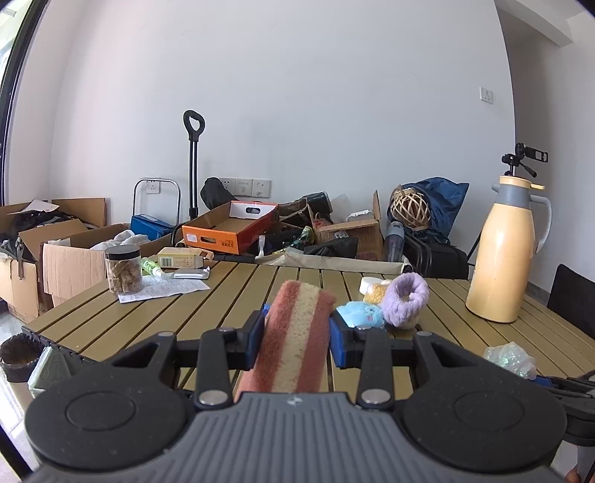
Which of these is closer to the viewer: the spot at (462, 319) or the spot at (436, 234)? Reply in plain English.

Between the spot at (462, 319) and the spot at (436, 234), the one more in the foreground is the spot at (462, 319).

Is there a slatted olive table in view?

Yes

What is the depth value of the spot at (396, 281)? Reply in plain English.

The depth at the spot at (396, 281) is 45.0 cm.

